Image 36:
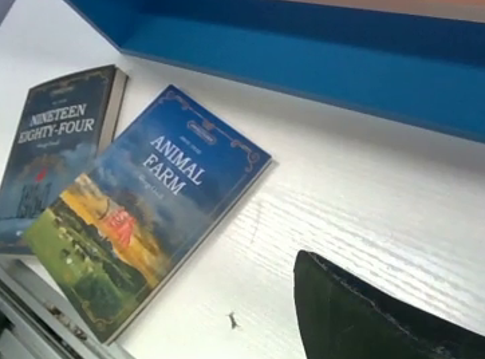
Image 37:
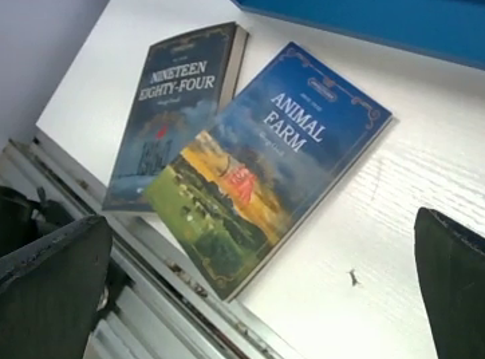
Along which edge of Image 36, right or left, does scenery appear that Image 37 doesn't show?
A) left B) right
B
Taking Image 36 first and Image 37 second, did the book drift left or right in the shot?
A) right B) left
A
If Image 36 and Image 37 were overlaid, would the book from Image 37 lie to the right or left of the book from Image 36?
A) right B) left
A
